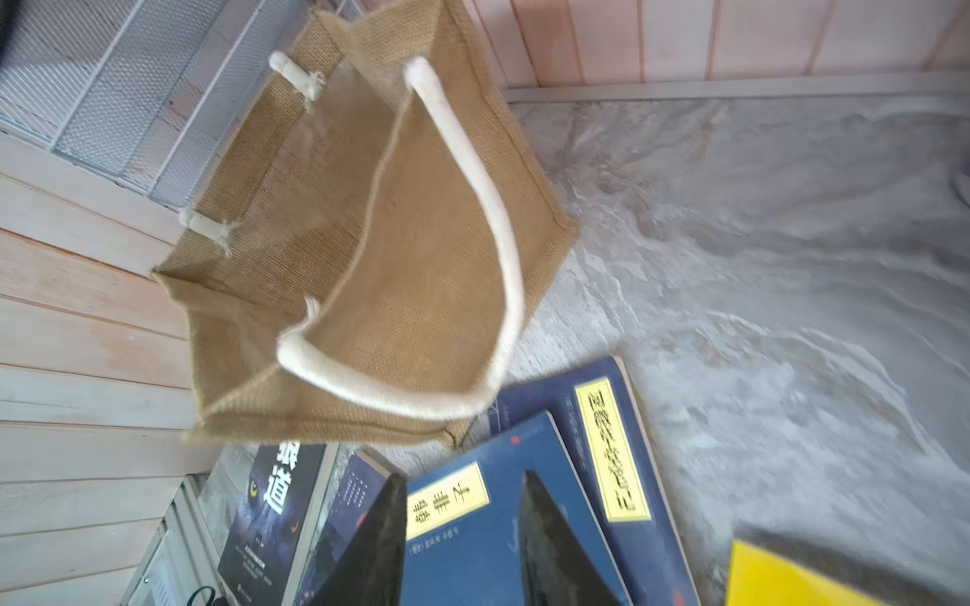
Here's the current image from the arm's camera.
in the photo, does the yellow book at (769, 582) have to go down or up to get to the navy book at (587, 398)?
up
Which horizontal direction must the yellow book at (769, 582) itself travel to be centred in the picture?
left
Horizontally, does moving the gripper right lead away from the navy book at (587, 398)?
no
